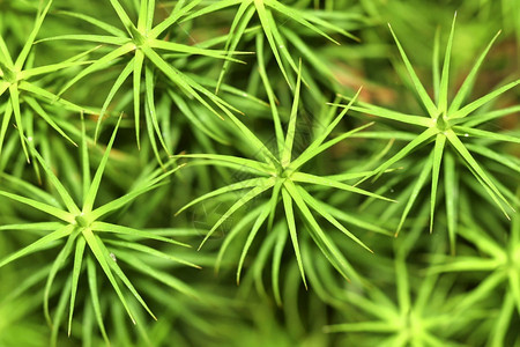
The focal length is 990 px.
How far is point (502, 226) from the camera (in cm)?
9.0
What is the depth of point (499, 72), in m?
0.094
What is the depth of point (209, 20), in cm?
9.1
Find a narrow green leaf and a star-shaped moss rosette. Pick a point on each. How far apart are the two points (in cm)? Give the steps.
Narrow green leaf: pixel (291, 123), depth ≈ 7.6 cm
Star-shaped moss rosette: pixel (283, 187), depth ≈ 7.5 cm
Offset across the image ≈ 0.5 cm
Depth offset = 7.6 − 7.5 = 0.1 cm
Total distance = √(offset across the image² + depth offset²) = √(0.5² + 0.1²) = 0.5 cm
